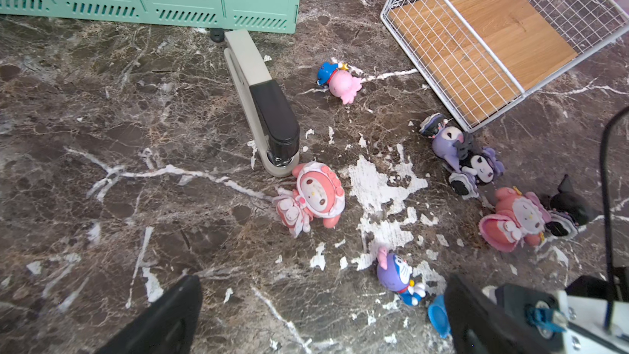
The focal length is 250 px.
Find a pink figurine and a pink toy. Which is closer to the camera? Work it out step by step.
Pink figurine: at (316, 198), depth ~ 21.6 cm
Pink toy: at (520, 219), depth ~ 25.7 cm
Depths: 21.6 < 25.7
Closer to the camera: pink figurine
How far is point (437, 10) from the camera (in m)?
0.39
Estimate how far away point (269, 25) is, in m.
0.31
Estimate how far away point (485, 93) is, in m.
0.34
